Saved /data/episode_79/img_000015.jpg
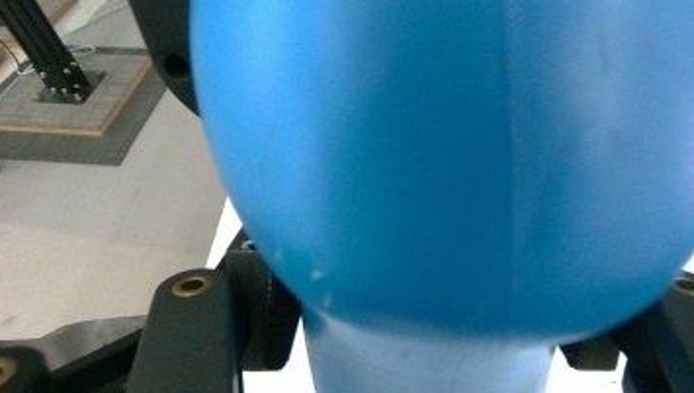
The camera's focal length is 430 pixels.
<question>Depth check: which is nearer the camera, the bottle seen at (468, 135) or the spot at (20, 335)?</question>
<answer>The bottle seen at (468, 135).</answer>
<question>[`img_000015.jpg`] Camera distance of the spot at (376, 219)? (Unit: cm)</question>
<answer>4.8 centimeters.</answer>
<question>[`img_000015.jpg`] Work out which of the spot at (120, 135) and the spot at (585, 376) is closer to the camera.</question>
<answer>The spot at (585, 376).</answer>
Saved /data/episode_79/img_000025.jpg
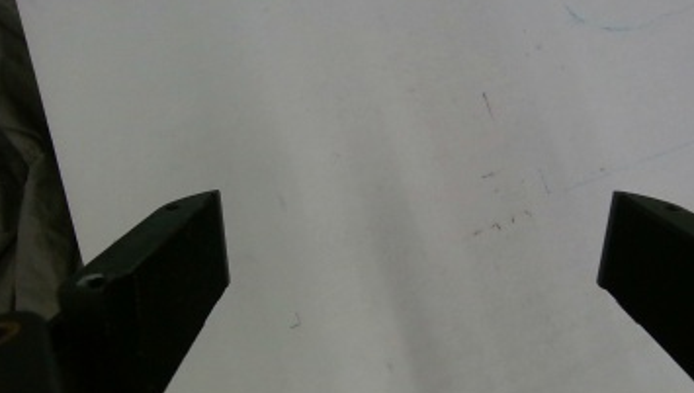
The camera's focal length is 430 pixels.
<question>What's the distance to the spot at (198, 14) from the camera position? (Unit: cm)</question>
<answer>24.8 centimeters.</answer>
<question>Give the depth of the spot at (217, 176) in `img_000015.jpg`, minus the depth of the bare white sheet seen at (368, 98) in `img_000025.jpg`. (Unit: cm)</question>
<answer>103.9 centimeters.</answer>
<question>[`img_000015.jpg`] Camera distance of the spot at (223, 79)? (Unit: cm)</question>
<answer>5.1 centimeters.</answer>
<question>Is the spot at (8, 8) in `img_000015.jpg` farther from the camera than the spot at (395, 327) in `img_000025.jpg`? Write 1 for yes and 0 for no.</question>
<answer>1</answer>
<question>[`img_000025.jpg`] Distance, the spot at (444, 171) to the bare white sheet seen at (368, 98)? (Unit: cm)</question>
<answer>5.8 centimeters.</answer>
